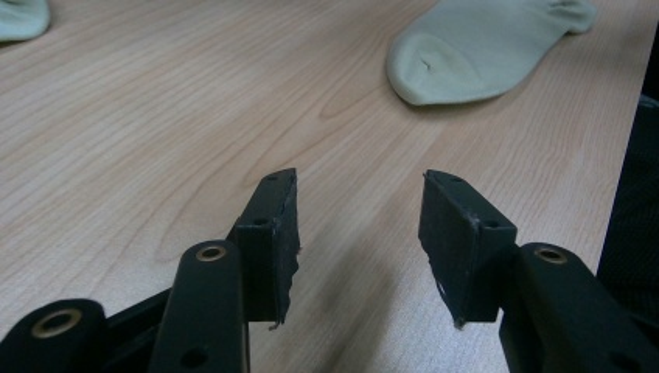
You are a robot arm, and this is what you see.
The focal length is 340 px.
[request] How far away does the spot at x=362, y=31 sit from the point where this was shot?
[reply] 199 millimetres
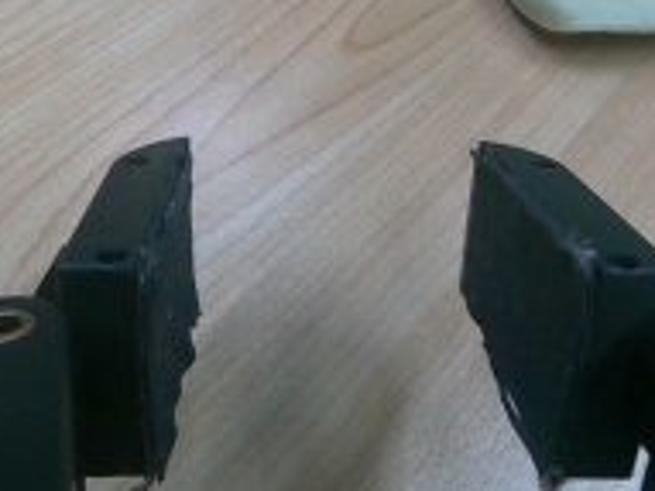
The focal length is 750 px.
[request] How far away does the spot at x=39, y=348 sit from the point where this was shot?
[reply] 65 millimetres
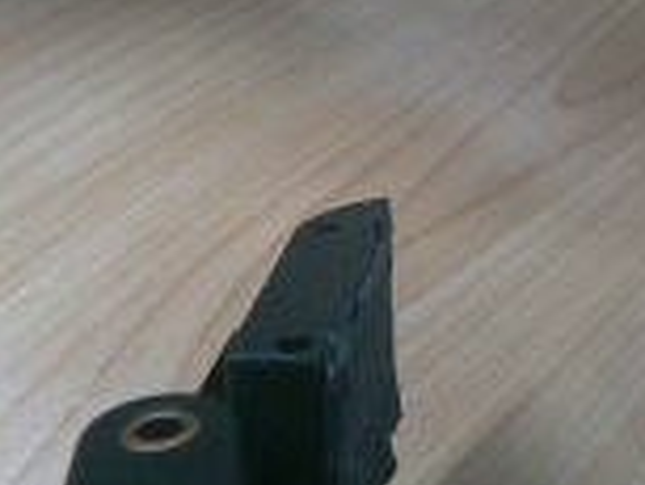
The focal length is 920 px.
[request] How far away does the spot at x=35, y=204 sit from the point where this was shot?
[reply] 153 millimetres
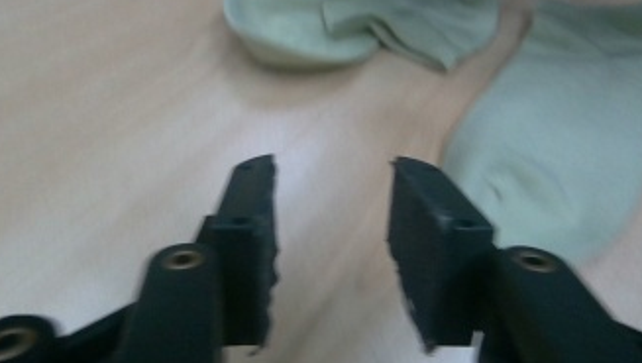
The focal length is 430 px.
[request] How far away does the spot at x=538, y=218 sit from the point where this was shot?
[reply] 167 millimetres
